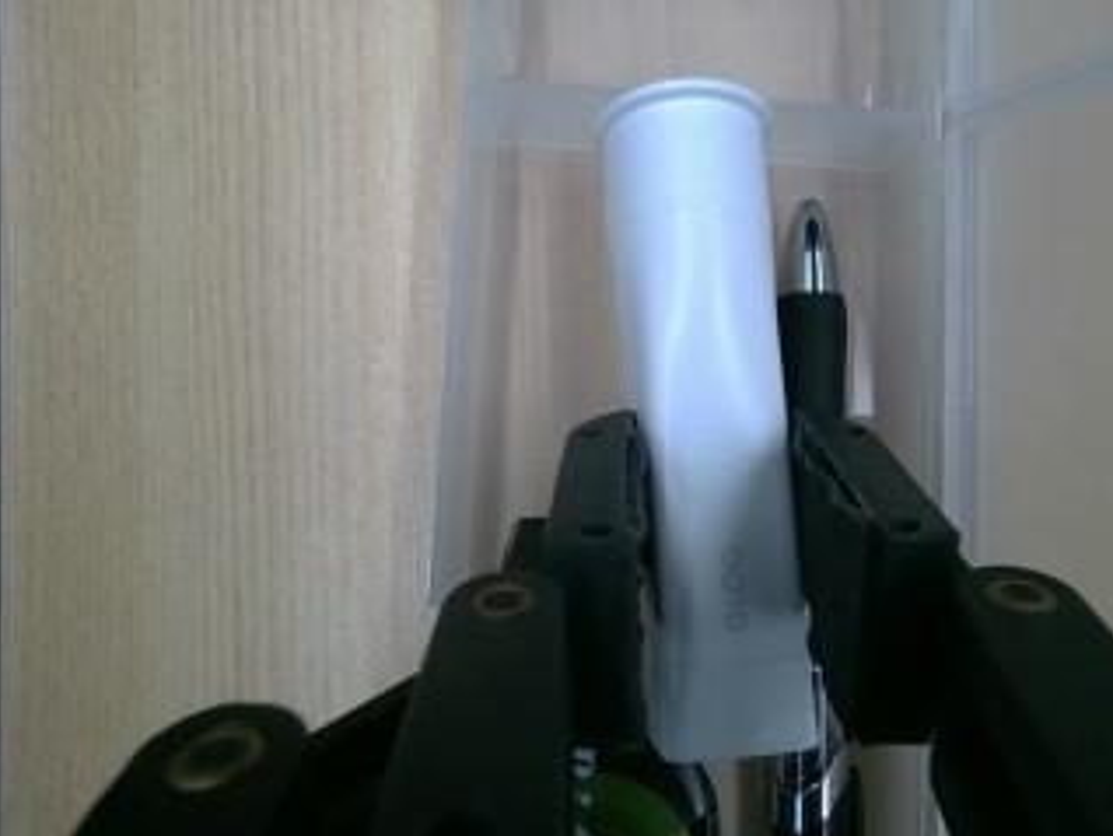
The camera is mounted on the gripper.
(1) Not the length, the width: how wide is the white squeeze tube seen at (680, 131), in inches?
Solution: 0.7 inches.
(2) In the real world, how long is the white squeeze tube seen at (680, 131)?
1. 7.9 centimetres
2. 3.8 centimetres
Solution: 1.
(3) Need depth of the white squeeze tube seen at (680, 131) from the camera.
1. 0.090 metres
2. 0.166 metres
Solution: 1.
